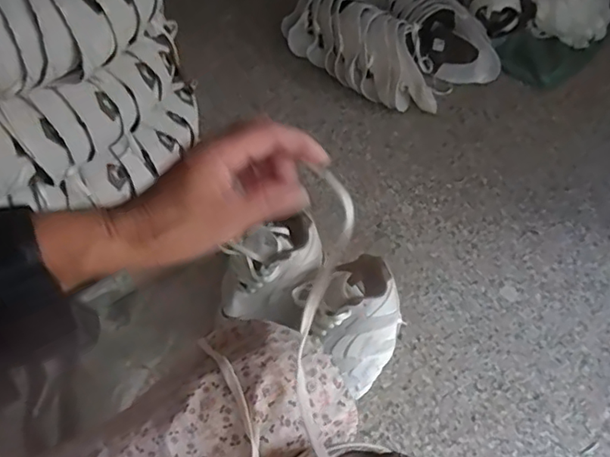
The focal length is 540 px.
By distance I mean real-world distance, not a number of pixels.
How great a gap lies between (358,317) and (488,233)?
435 mm

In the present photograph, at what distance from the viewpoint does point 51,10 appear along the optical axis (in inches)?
27.02

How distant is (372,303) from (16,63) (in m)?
0.541

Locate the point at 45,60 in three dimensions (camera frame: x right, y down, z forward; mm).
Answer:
(-318, -207, 694)

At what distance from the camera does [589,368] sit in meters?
0.895

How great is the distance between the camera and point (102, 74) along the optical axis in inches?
30.20

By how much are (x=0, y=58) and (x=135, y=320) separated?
1.514 ft

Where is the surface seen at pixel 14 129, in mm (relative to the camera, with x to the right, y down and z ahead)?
(-382, -132, 749)

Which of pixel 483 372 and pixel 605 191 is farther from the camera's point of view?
pixel 605 191

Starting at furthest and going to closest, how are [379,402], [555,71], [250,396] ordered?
[555,71] > [379,402] > [250,396]

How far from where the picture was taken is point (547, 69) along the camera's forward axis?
1.350 m

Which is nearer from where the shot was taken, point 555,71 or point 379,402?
point 379,402

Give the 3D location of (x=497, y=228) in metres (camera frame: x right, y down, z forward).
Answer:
(0.389, -0.001, 1.071)

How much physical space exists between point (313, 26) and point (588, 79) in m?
0.714

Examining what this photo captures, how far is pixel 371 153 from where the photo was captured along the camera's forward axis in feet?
3.889

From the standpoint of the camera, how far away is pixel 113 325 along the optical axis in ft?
3.070

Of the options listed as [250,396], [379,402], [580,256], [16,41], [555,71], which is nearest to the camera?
[250,396]

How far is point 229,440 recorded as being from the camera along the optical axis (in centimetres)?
40.5

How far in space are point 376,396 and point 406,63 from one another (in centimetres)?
74.7

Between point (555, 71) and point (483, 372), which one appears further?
point (555, 71)

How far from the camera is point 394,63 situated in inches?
48.07

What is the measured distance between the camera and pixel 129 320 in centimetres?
94.6

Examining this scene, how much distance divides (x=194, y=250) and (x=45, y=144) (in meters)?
0.524
